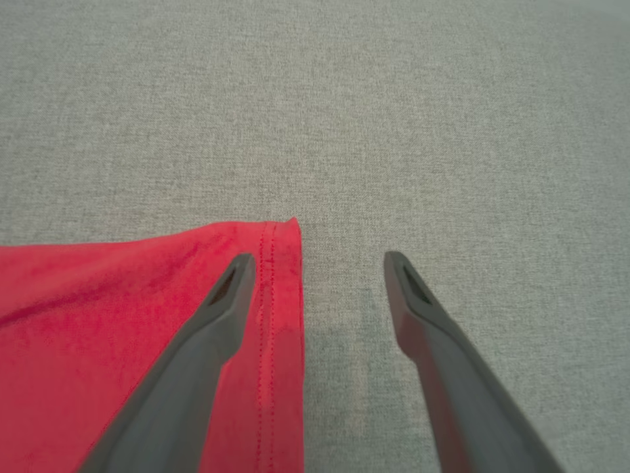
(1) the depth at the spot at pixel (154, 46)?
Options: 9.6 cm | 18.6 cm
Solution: 18.6 cm
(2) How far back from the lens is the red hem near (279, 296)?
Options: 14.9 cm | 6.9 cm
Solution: 14.9 cm
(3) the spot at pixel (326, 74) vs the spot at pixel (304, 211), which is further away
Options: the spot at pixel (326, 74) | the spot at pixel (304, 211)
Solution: the spot at pixel (326, 74)
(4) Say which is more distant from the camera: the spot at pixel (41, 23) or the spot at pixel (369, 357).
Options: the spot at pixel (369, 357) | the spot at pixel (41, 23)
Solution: the spot at pixel (41, 23)
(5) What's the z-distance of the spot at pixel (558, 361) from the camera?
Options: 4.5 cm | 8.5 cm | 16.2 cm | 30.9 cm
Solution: 16.2 cm
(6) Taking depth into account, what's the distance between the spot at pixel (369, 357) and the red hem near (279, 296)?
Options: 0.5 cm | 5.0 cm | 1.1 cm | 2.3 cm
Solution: 5.0 cm
